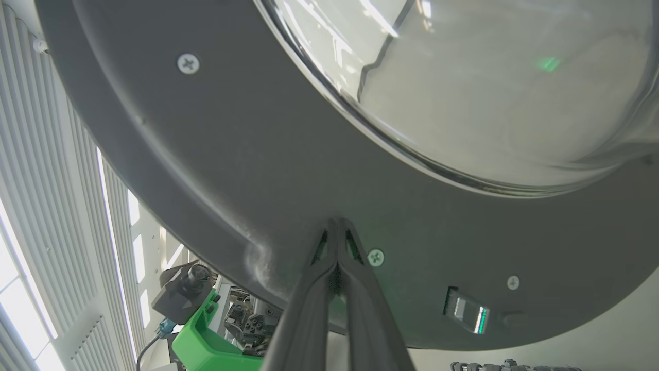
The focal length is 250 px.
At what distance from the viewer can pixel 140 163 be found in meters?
0.10
